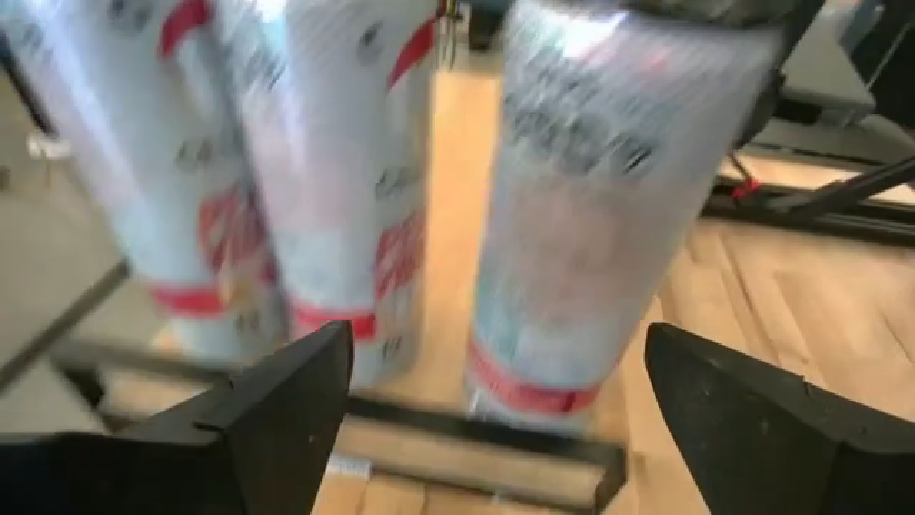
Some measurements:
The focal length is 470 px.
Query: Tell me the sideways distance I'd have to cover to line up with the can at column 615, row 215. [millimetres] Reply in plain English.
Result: The left/right displacement of the can at column 615, row 215 relative to the tool tip is 28 mm right.
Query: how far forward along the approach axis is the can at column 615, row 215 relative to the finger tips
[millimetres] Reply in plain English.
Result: The axial distance from the jaws to the can at column 615, row 215 is 14 mm.
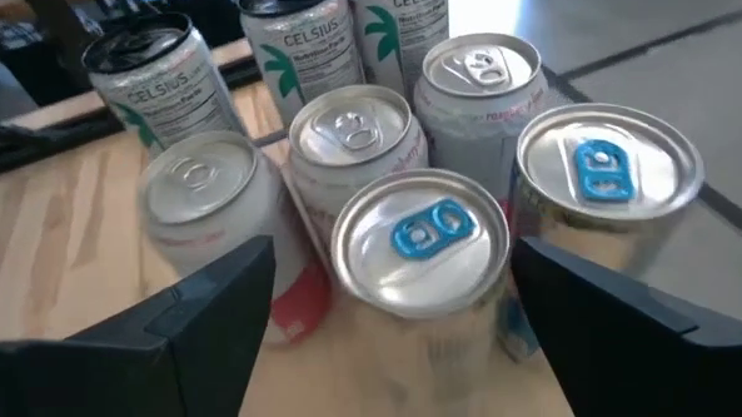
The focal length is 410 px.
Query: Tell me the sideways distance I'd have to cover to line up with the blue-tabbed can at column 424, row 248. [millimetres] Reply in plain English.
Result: The left/right displacement of the blue-tabbed can at column 424, row 248 relative to the tool tip is 7 mm right.
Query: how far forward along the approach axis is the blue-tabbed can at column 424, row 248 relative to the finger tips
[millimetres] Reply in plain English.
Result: The axial distance from the jaws to the blue-tabbed can at column 424, row 248 is 13 mm.
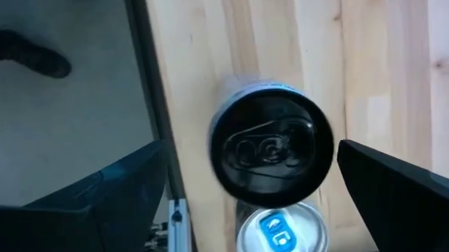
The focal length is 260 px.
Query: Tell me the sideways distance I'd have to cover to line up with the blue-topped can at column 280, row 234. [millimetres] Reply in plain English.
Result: The left/right displacement of the blue-topped can at column 280, row 234 relative to the tool tip is 14 mm right.
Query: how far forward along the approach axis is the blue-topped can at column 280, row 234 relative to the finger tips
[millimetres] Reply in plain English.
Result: The axial distance from the jaws to the blue-topped can at column 280, row 234 is 14 mm.
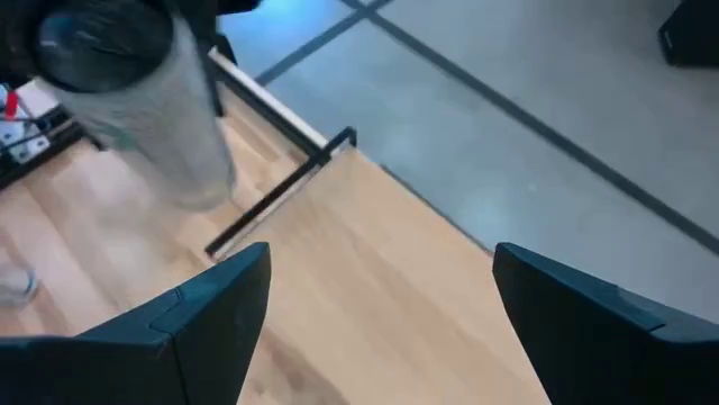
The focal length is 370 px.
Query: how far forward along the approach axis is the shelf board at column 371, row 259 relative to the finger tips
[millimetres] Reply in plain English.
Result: The axial distance from the jaws to the shelf board at column 371, row 259 is 237 mm.
